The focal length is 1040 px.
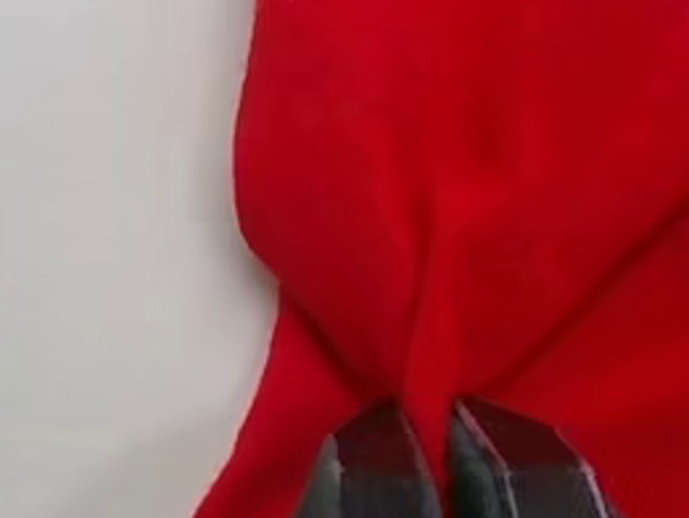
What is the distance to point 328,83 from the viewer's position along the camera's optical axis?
11.2 cm

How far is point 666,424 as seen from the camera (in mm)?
100

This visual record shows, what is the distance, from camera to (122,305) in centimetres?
10.7

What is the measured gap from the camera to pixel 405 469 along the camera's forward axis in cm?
7.3

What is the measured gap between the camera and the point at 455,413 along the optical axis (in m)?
0.09

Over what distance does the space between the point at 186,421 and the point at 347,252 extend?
0.076 feet

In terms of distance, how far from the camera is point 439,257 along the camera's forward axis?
10.2cm

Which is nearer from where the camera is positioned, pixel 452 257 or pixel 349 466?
pixel 349 466

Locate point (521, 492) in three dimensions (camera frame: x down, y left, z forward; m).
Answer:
(0.016, -0.012, 0.070)

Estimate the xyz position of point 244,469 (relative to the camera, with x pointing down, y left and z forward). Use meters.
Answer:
(0.020, 0.010, 0.100)

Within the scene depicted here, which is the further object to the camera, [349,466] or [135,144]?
[135,144]

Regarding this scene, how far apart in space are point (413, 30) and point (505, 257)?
0.101 feet

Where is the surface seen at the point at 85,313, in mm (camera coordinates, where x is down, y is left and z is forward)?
(6, 27, 106)

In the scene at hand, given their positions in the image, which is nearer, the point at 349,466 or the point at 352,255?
the point at 349,466

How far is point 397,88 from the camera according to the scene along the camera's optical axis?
0.372ft

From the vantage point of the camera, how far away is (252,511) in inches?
3.85

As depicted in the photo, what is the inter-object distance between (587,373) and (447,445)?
0.90 inches

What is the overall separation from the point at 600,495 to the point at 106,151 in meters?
0.07

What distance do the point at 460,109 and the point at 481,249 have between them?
1.8cm

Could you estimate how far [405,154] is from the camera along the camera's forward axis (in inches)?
4.30
